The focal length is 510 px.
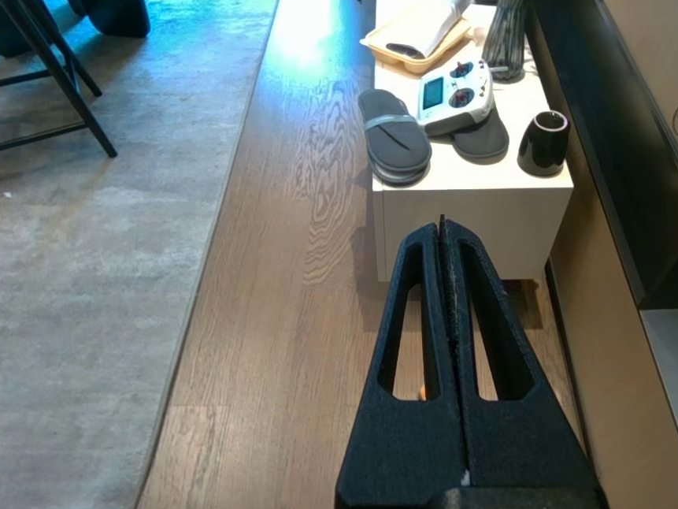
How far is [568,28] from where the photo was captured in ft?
3.452

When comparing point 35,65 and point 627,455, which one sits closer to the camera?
point 627,455

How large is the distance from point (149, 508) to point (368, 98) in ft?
3.134

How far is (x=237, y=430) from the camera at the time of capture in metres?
1.112

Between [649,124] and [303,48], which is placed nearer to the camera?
[649,124]

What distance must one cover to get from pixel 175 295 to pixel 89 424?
35.0 centimetres

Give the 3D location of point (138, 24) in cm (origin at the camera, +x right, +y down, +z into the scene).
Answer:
(-80.3, -92.6, 211.8)

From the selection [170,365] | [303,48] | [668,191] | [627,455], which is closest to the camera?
[668,191]

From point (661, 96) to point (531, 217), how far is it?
13.21 inches

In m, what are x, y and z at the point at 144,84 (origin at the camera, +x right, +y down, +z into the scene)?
(-0.722, -0.634, 1.968)

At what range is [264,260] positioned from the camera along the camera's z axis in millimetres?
1396

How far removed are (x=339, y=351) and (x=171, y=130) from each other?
1.037 meters

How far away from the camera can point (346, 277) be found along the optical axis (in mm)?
1336

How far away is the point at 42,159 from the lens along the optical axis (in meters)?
1.737

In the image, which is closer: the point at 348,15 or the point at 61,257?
the point at 61,257

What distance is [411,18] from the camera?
3.957 feet

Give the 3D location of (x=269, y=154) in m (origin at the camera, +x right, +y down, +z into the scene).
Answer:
(-0.223, -0.322, 1.664)

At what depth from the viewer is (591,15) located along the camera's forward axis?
945 mm

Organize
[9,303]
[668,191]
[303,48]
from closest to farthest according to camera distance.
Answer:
[668,191], [9,303], [303,48]

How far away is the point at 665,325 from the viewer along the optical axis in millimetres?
755

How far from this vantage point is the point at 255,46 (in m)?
2.087

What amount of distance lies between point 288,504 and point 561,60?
3.689 feet

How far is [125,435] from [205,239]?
0.550 metres
